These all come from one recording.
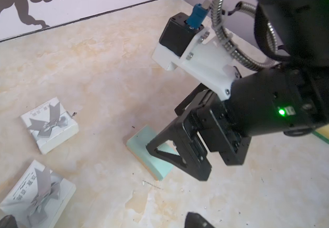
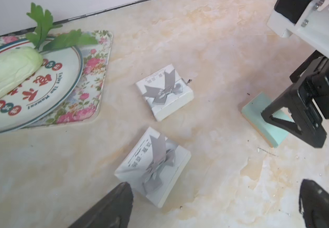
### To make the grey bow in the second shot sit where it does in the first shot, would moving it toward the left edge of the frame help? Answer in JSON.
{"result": "yes"}

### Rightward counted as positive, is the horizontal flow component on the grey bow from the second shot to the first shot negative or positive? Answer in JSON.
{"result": "negative"}

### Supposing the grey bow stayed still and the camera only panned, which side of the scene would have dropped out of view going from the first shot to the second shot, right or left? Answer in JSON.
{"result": "right"}

